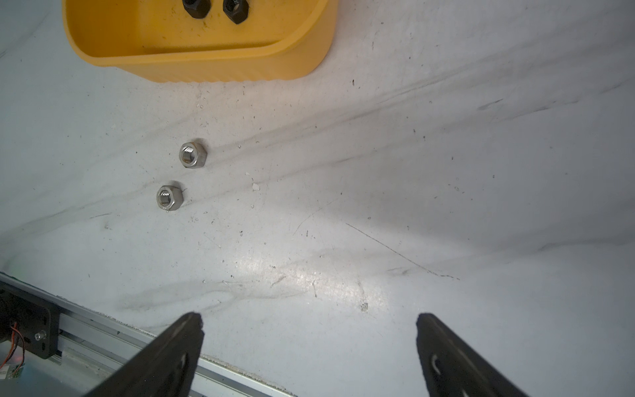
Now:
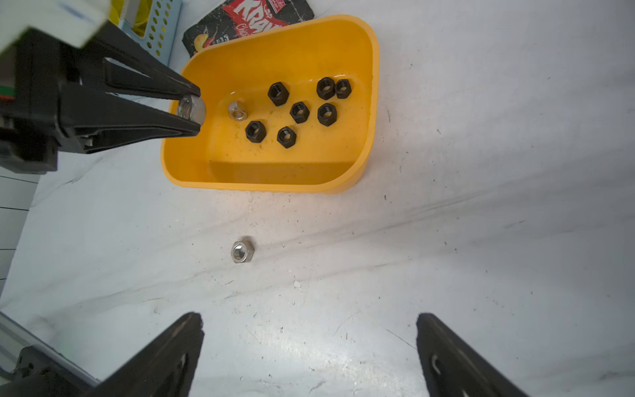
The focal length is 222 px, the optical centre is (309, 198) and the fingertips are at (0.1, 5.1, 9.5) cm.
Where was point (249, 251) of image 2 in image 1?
[201, 154]
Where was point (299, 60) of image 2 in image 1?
out of view
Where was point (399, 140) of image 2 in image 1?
[374, 7]
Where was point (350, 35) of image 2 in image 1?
out of view
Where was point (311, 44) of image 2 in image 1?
out of view
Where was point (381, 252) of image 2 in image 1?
[345, 146]
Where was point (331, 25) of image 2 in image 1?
out of view
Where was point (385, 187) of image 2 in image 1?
[354, 70]
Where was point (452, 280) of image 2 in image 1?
[417, 169]
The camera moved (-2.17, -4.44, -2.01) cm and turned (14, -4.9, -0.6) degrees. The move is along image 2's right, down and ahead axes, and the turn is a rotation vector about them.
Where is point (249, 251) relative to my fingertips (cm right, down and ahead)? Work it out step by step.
Same point in image 1: (201, 154)
Lens distortion: small, but non-square pixels can throw off triangulation
Depth ≈ 26.0 cm
Right of the camera ≈ -7.0 cm
Down from the camera ≈ 5.8 cm
Offset = (right, down, depth) - fingertips = (-7.0, 5.8, 26.0) - (0.1, 5.1, 9.5) = (-7.1, 0.7, 16.5) cm
Is that point where the fingertips would close? no
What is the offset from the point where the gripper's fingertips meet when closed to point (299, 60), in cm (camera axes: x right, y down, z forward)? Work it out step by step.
Same point in image 1: out of view, so can't triangulate
Depth ≈ 26.2 cm
Right of the camera ≈ -1.2 cm
Down from the camera ≈ -15.3 cm
Offset = (right, down, depth) - fingertips = (-1.2, -15.3, 26.2) - (0.1, 5.1, 9.5) = (-1.3, -20.4, 16.7) cm
Is that point where the fingertips would close? no
